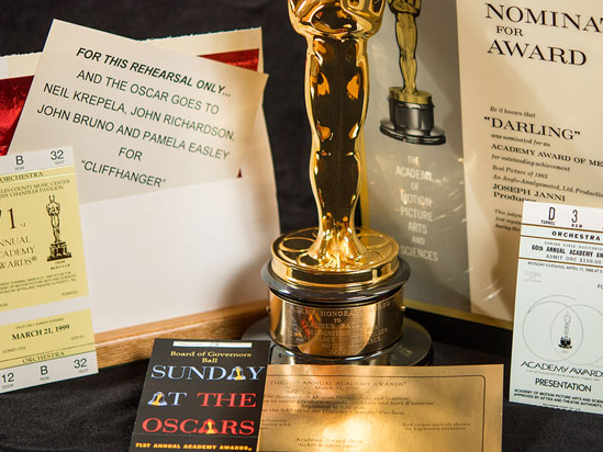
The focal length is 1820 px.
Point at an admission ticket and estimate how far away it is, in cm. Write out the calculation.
Position in the image: (32, 267)
Edges: (19, 155), (45, 381)
Span in pixels = sqrt((45 - 19)^2 + (381 - 155)^2) = 227 px
True span: about 15.4 cm
Depth = focal length * true span / span in pixels = 1820 * 15.4 / 227 = 123.5 cm
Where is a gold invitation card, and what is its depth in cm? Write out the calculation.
Position in the image: (382, 417)
Edges: (261, 417), (501, 415)
Span in pixels = sqrt((501 - 261)^2 + (417 - 415)^2) = 240 px
True span: about 15.4 cm
Depth = focal length * true span / span in pixels = 1820 * 15.4 / 240 = 116.8 cm
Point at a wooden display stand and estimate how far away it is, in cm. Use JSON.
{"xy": [109, 341], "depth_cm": 127.0}
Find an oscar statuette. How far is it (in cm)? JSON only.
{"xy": [337, 252], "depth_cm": 123.9}
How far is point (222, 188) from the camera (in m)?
1.293
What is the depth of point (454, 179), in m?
1.280
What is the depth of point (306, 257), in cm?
124.0
